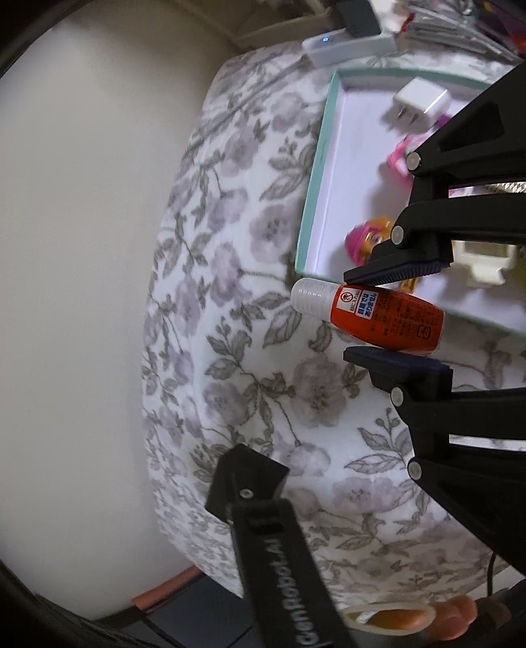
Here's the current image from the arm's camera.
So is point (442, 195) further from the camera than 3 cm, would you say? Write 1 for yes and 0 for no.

1

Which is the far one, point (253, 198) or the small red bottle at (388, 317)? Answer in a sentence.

Point (253, 198) sits farther back.

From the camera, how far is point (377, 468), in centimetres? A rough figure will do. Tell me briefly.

About 20 cm.

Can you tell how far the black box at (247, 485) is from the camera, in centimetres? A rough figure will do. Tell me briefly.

Maybe 9 cm.

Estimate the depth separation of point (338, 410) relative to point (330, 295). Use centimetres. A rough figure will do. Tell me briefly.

Close to 10 cm.

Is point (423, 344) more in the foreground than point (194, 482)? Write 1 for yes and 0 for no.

1

